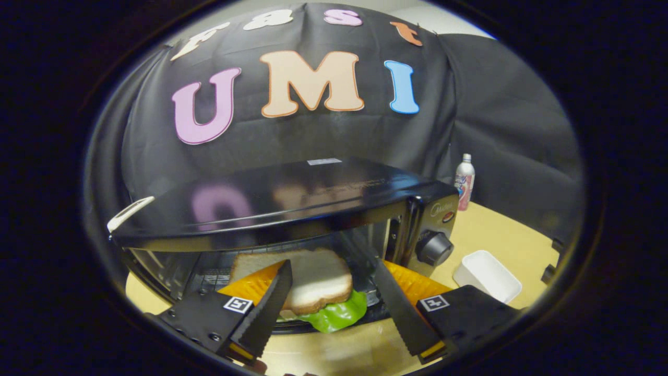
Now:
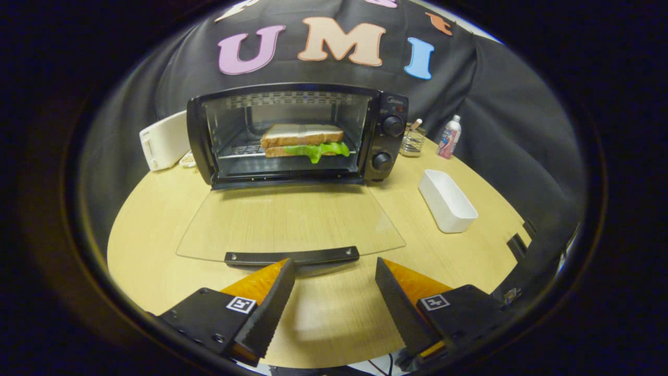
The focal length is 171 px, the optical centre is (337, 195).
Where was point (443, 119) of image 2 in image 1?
[440, 155]
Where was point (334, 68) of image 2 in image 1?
[309, 123]
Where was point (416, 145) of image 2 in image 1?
hidden
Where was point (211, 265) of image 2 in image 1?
out of view
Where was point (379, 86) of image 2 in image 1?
[366, 137]
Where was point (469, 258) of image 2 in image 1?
out of view
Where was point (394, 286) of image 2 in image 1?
on the gripper
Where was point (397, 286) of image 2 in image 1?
on the gripper
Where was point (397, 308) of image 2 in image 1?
on the gripper
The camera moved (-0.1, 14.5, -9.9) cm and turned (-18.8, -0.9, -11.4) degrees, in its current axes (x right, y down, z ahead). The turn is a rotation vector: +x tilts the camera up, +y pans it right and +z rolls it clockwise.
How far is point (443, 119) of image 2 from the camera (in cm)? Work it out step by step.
Match in image 1: (440, 155)
Lens distortion: too large to triangulate
Depth ≈ 76.5 cm
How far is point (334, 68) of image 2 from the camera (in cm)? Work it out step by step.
Match in image 1: (309, 123)
Lens distortion: too large to triangulate
Depth ≈ 49.8 cm
